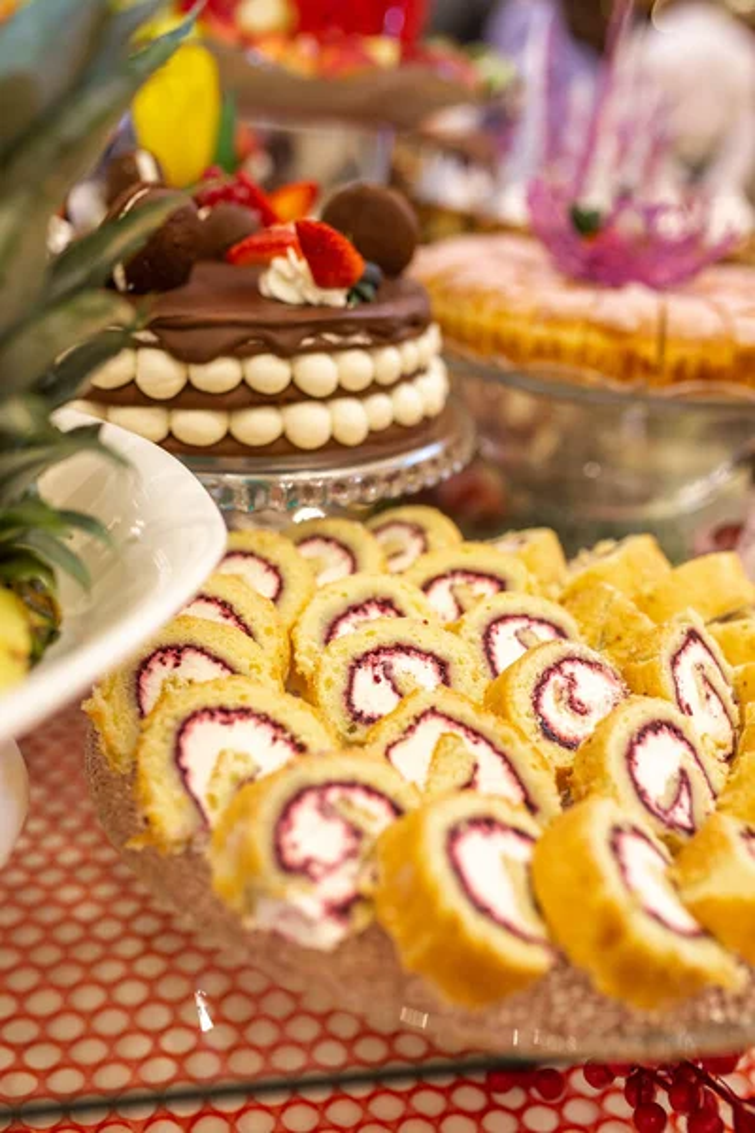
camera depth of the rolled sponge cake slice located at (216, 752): 55.1cm.
